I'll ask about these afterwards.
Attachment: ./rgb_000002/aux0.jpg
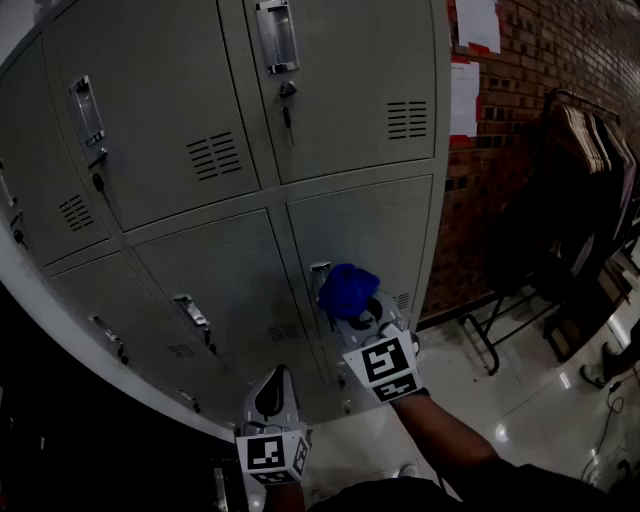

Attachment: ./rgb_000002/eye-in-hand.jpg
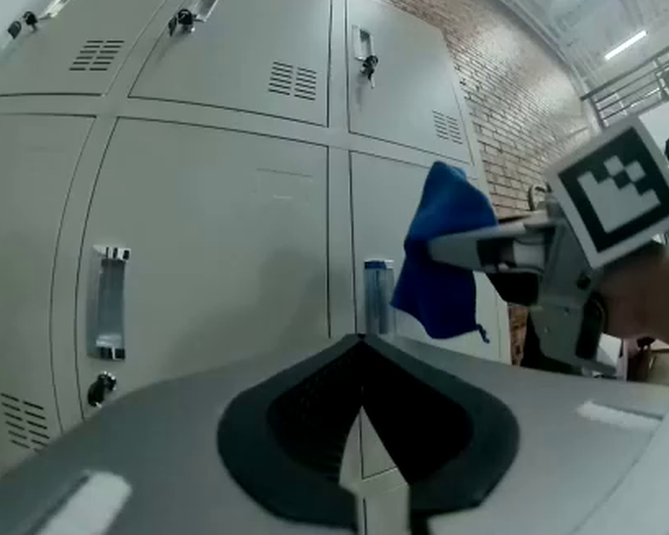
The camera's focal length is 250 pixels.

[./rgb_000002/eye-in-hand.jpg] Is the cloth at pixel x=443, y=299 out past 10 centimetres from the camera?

Yes

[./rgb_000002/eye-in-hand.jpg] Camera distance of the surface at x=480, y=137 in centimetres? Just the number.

124.9

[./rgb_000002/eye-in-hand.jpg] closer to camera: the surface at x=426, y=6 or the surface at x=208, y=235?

surface at x=208, y=235

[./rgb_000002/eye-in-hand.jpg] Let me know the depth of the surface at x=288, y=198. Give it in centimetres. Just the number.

27.2

